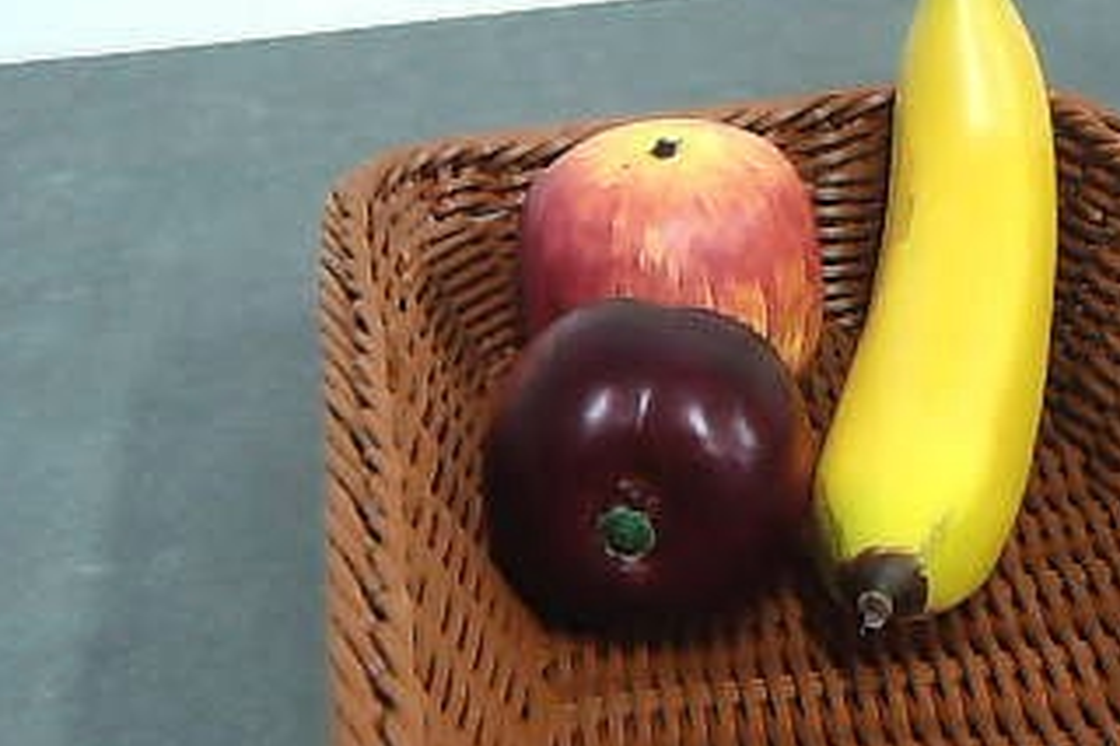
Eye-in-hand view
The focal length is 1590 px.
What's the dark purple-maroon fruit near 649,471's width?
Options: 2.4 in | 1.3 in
2.4 in
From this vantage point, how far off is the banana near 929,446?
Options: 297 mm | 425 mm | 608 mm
297 mm
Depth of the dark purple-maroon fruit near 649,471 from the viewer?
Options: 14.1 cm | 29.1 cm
29.1 cm
